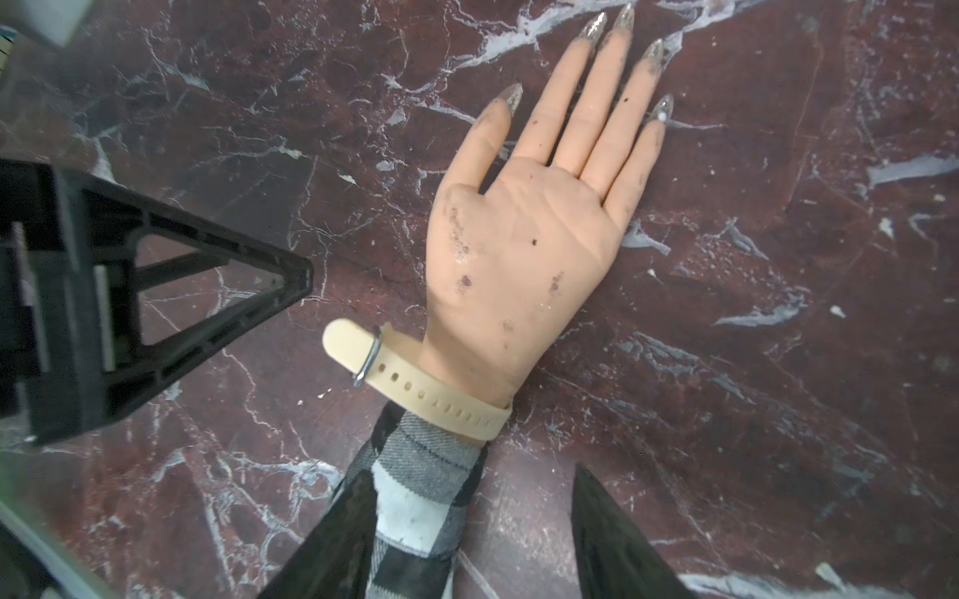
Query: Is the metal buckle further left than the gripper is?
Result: Yes
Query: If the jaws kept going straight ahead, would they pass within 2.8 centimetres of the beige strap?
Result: Yes
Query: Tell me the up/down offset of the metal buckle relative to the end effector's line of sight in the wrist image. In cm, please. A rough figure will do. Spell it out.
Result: Up by two centimetres
